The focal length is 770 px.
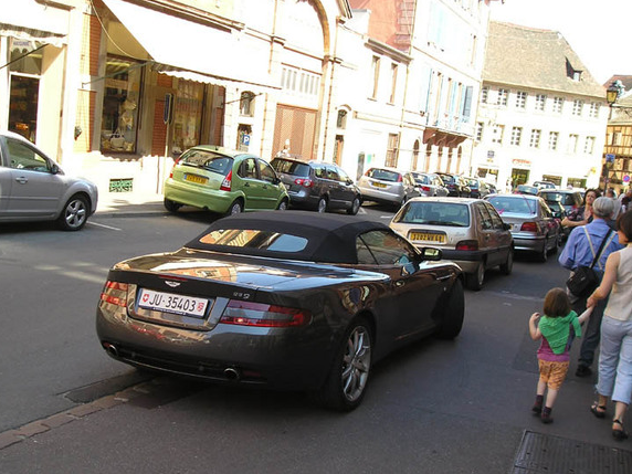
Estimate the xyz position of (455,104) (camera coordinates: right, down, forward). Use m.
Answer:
(9.87, -9.36, 54.24)

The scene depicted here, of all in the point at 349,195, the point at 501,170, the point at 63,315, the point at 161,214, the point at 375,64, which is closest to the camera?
the point at 63,315

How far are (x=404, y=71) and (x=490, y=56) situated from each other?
33.4 metres

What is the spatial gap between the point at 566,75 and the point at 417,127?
3371cm

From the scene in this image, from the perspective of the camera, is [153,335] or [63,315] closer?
[153,335]

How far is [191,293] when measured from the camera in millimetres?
5075

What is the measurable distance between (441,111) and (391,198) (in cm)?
2270

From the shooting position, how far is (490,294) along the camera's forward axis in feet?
39.5

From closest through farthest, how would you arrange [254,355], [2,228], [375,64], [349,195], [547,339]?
[254,355] < [547,339] < [2,228] < [349,195] < [375,64]

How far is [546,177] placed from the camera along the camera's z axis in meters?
75.6

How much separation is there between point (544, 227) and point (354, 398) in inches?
491

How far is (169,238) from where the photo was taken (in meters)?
14.3

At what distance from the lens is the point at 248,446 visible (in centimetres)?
474

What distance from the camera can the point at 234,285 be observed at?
502cm

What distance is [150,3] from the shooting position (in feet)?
69.1

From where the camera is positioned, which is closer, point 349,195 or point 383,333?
point 383,333

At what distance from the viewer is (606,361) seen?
19.1ft

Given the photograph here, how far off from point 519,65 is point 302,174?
55250 millimetres

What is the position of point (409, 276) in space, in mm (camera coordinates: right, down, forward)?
(832, 355, 6844)

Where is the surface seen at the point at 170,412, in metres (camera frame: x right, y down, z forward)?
(-1.00, 1.21, 5.27)

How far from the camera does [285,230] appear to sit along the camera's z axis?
6.25 meters

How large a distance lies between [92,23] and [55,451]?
17219 mm
